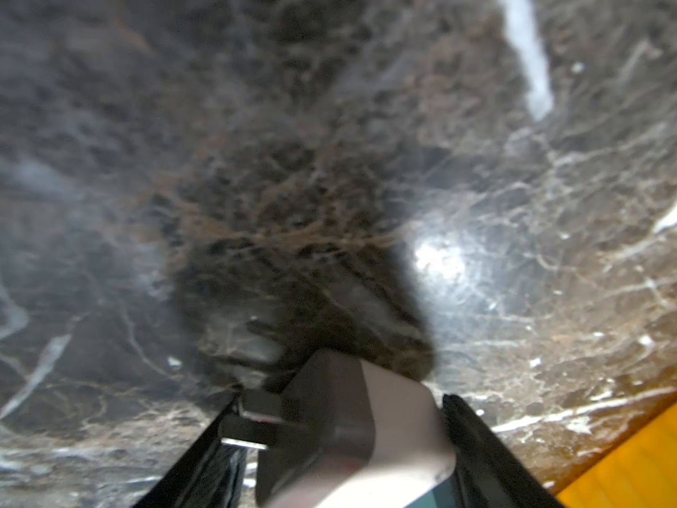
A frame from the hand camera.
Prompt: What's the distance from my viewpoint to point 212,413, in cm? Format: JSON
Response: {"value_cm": 9.4}

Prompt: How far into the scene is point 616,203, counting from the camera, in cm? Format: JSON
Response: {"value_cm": 6.8}

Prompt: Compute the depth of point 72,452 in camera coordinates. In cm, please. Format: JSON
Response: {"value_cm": 9.7}

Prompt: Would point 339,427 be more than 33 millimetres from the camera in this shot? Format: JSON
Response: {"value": true}

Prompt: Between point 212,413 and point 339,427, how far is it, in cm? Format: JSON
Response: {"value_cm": 5.1}

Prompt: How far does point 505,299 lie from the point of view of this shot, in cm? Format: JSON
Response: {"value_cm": 8.1}

